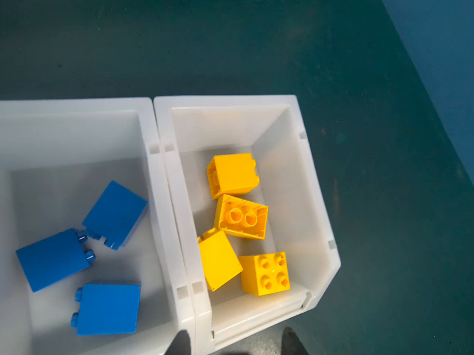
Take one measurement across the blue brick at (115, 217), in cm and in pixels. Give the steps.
Real span: about 3.3 cm
Opposite edges: (95, 204), (134, 229)
Span in pixels = sqrt((134 - 95)^2 + (229 - 204)^2) = 46 px
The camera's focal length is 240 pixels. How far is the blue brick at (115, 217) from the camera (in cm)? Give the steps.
Distance from the camera = focal length * real span / span in pixels = 240 * 3.3 / 46 = 17.2 cm
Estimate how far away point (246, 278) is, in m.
0.22
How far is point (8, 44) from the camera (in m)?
0.21
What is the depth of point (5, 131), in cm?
14.2
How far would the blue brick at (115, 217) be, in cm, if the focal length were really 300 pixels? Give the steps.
Distance from the camera = focal length * real span / span in pixels = 300 * 3.3 / 46 = 21.5 cm
